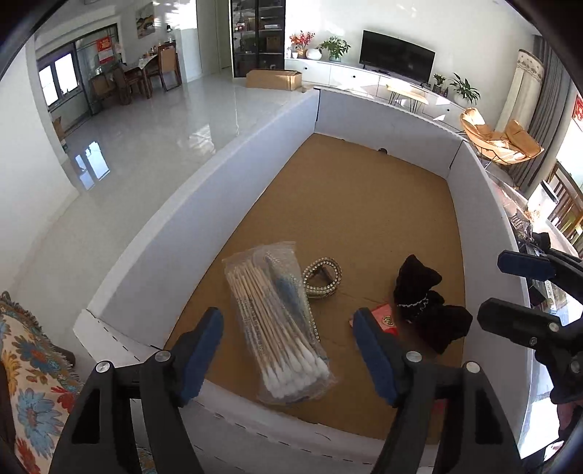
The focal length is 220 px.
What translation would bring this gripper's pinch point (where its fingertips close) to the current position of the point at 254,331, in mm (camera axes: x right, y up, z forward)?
(-24, -27, 38)

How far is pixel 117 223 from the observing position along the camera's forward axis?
3.663 feet

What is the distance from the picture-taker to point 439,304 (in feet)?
0.556

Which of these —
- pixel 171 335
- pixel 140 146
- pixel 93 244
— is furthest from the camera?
pixel 140 146

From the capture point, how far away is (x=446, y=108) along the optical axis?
5.682 feet

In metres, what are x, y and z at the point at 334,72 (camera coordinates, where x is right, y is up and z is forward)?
(0.601, 2.213, 2.056)

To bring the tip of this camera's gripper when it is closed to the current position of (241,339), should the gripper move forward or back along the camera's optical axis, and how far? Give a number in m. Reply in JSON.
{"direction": "forward", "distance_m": 0.057}

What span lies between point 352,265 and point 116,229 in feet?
4.649

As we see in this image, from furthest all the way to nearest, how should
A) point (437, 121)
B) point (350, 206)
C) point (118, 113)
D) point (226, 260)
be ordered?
point (118, 113), point (437, 121), point (350, 206), point (226, 260)

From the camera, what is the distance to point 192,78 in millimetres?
2975

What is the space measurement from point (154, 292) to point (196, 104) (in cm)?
290.8

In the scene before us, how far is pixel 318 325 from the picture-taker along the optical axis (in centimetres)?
19.9

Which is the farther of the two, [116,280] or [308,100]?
[308,100]

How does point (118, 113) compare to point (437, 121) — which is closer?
point (437, 121)

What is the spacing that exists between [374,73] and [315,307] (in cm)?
288.0

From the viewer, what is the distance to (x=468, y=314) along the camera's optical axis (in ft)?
0.480

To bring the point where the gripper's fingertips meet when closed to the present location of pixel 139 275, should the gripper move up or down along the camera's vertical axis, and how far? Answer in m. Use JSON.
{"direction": "up", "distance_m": 0.019}

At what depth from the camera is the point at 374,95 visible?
6.789 ft

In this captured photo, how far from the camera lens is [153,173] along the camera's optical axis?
1.377m

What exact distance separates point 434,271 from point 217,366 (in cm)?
21.7

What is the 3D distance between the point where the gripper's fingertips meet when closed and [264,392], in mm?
87

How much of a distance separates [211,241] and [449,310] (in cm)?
23.6

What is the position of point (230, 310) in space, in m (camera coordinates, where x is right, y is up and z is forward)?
(-0.052, -0.054, 0.203)

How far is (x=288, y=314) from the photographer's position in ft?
0.550

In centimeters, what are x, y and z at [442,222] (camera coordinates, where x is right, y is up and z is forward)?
(24.1, 4.6, 28.1)

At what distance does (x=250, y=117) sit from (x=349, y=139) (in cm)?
181.1

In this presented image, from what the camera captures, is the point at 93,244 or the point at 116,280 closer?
the point at 116,280
